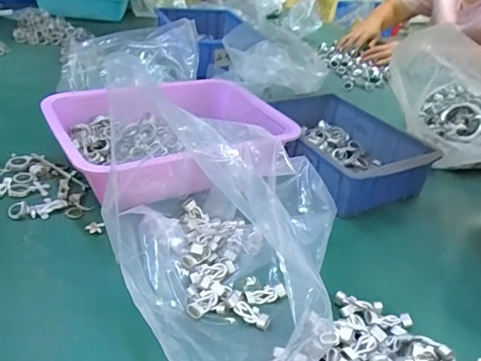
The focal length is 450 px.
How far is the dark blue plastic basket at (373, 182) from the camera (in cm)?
68.8
